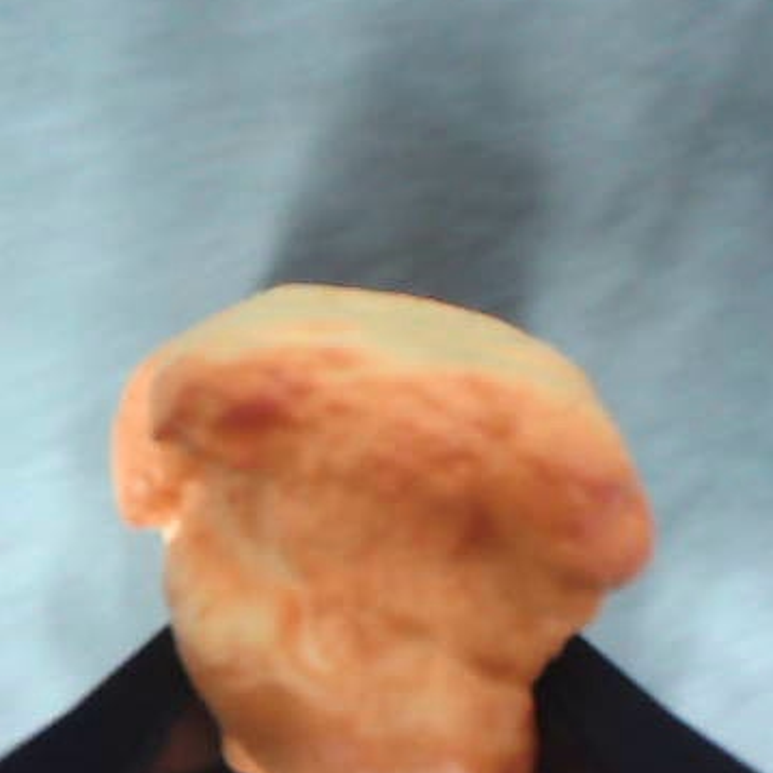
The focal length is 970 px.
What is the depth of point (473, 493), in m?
0.080
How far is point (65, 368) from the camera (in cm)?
14.3
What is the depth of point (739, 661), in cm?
13.9
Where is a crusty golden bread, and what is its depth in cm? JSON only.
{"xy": [394, 495], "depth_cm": 8.0}
